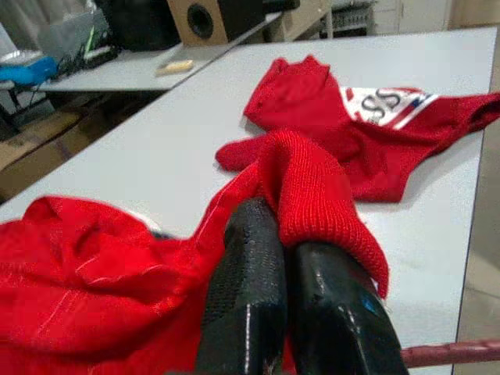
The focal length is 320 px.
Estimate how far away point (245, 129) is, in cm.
57.7
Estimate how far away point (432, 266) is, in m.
0.292
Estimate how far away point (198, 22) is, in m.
1.069
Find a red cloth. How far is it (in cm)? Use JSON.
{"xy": [380, 132], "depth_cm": 40.9}
